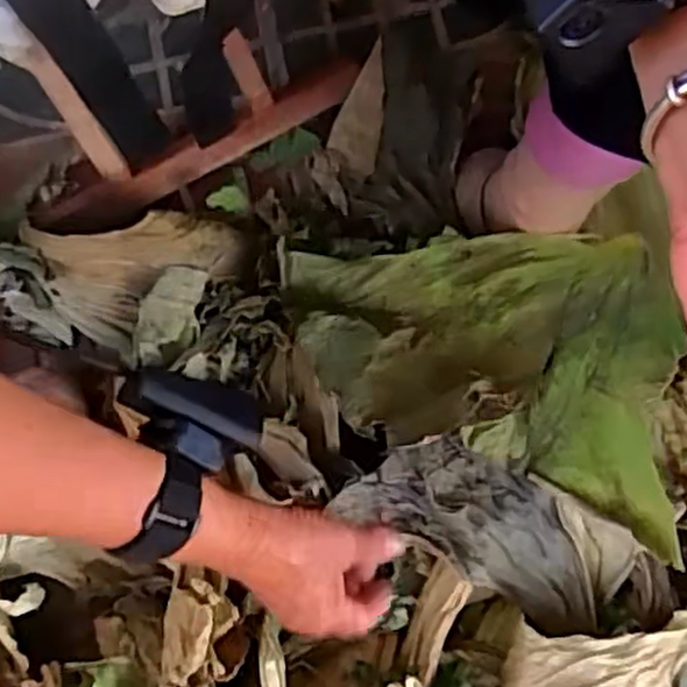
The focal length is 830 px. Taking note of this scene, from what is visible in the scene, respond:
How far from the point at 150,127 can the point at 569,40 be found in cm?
55.5

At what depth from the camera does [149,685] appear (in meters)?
0.55

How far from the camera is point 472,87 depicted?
722 mm

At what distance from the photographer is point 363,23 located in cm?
77.9

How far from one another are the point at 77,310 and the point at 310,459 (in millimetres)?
240

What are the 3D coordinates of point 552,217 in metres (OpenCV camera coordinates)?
(0.151, -0.091, 0.597)

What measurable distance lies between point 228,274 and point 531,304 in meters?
0.25

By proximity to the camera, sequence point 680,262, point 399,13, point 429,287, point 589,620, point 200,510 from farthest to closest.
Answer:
1. point 399,13
2. point 429,287
3. point 589,620
4. point 200,510
5. point 680,262

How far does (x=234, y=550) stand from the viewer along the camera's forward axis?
0.42m

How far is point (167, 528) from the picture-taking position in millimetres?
394

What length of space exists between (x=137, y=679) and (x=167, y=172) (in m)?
0.41

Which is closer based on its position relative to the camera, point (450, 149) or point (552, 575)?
point (552, 575)

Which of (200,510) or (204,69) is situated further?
(204,69)

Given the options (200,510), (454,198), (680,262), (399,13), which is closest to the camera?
(680,262)

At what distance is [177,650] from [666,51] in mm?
445

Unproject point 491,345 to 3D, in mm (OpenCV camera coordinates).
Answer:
(105, 1, 584)

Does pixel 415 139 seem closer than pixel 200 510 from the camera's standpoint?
No

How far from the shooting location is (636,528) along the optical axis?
1.596ft

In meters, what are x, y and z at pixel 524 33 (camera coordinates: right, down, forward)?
(0.164, -0.281, 0.755)

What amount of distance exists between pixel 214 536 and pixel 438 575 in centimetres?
21.6

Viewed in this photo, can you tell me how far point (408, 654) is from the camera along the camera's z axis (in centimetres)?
56.8

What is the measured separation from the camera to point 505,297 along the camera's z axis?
59.6 cm

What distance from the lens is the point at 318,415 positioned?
0.62 metres
